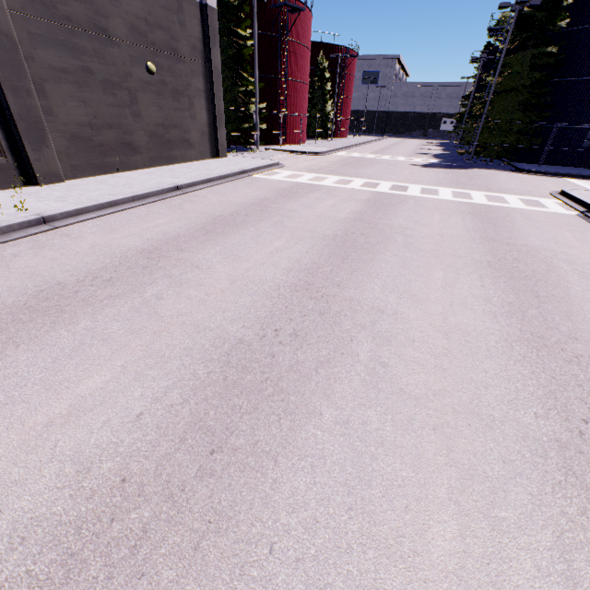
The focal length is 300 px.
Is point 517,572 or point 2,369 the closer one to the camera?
point 517,572

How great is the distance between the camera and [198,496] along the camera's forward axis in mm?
2447

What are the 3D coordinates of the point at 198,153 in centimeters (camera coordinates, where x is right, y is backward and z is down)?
(-583, -1786, -857)

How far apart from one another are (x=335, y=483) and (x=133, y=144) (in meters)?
16.3

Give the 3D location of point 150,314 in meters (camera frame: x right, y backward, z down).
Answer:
(-2.25, -4.61, 0.31)

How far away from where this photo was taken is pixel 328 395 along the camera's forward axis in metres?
3.39

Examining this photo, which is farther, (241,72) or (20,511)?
(241,72)

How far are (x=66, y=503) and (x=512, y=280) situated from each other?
768 centimetres

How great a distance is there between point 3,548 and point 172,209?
906 centimetres

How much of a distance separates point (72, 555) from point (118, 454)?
729 mm

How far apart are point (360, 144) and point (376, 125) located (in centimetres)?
4184

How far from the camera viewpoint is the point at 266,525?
2.29 m

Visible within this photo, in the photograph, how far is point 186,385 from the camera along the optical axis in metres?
3.44

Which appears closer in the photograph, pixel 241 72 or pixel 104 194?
pixel 104 194

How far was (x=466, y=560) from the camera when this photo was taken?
2.15 m

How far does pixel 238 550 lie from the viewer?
2150 millimetres

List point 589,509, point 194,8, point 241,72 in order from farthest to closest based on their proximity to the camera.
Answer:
point 241,72 → point 194,8 → point 589,509

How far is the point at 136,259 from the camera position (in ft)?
20.7

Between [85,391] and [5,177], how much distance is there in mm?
11003

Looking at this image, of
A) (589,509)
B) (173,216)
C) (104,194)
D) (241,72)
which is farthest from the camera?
(241,72)

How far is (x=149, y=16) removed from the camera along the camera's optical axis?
13.1 meters

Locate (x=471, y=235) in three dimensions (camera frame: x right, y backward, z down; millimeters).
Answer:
(5166, -8633, -1740)

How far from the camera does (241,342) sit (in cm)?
413
